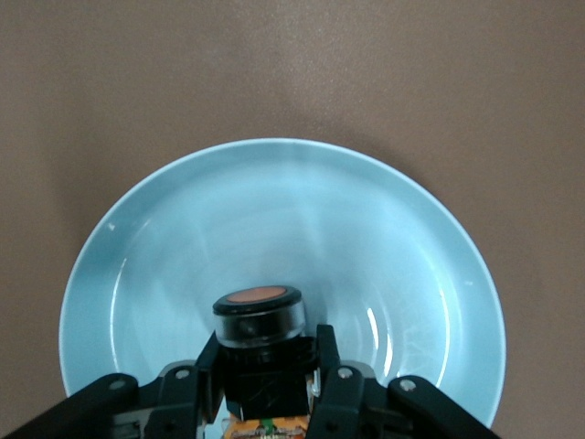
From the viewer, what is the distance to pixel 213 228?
15.5 cm

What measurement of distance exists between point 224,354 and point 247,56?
12.0cm

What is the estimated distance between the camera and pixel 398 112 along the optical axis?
0.148 metres

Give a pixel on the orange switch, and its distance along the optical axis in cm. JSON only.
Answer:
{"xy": [258, 322], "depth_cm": 12.4}

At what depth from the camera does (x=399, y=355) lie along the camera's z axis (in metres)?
0.162

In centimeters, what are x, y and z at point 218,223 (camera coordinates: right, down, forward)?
(-3.3, 0.0, 15.4)

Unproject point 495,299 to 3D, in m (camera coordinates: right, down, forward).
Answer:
(0.079, 0.030, 0.139)

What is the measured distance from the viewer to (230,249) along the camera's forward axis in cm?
15.7

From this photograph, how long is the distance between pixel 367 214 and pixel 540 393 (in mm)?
123

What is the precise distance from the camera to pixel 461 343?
15.5 centimetres

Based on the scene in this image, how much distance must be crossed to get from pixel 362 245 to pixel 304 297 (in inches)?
1.38

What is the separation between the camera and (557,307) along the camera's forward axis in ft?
0.527

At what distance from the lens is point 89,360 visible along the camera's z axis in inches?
6.24

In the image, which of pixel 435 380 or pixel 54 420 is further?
pixel 435 380

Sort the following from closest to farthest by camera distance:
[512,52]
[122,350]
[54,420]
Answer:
[54,420], [512,52], [122,350]

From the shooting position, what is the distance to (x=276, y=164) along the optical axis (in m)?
0.144

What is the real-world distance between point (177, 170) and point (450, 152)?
0.371ft

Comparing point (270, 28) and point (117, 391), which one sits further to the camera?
point (270, 28)
